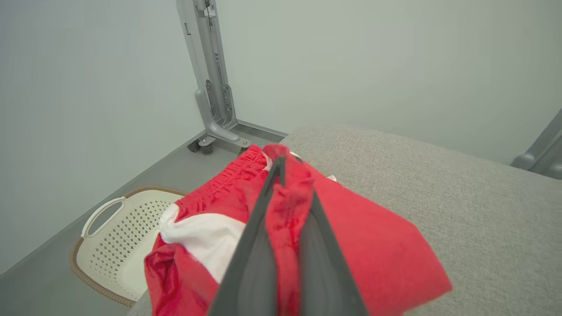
In this image, the depth of pixel x=99, y=132 is roughly 56.1cm.
The z-distance from the camera to the cream perforated laundry basket near x=118, y=237 is 52.9cm.
The picture puts pixel x=59, y=86 at a depth of 46.1cm.
Of pixel x=322, y=26 and pixel x=94, y=215, the one sitting further away is pixel x=322, y=26.
Measured from the camera, pixel x=48, y=237 is 52.4cm away.
The distance of pixel x=108, y=79 from the cream perforated laundry basket near x=118, y=237 is about 40.6cm.
